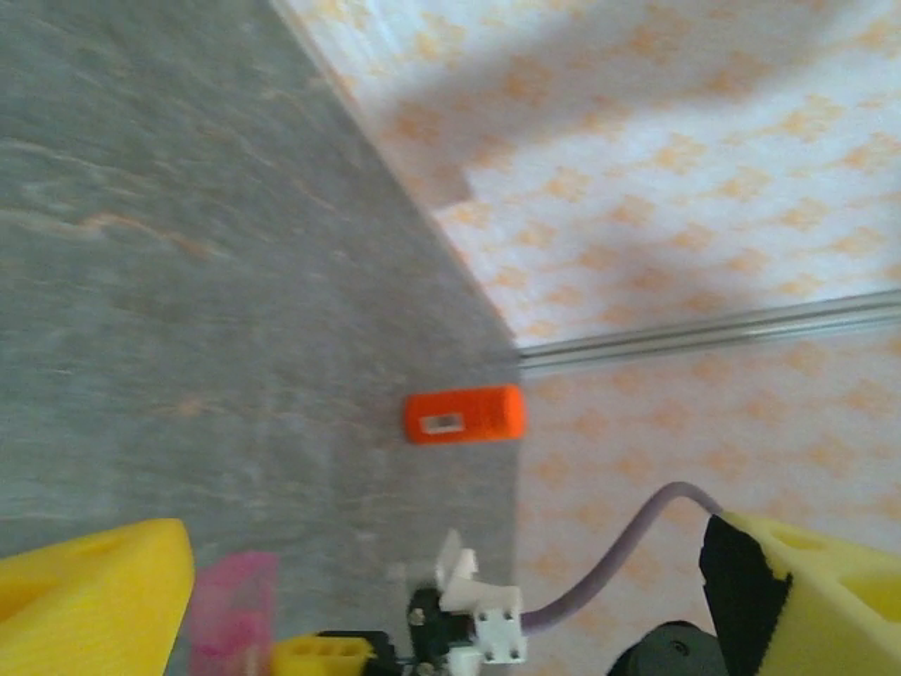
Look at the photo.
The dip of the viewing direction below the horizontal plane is 25°.
